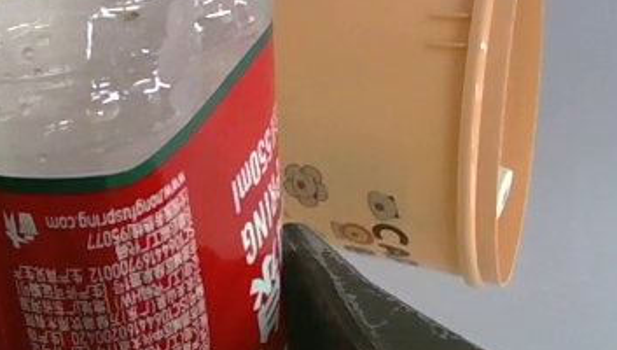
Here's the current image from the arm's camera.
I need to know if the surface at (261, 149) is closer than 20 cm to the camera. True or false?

True.

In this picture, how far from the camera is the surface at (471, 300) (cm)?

Maybe 84.1 cm.

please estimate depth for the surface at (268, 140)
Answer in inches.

It's roughly 3.9 in from the lens.

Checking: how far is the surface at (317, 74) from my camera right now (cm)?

Looks like 43.6 cm.

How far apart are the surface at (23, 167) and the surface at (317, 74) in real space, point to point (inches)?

I get 14.5 in.

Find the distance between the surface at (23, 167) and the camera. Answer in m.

Looks like 0.075 m.

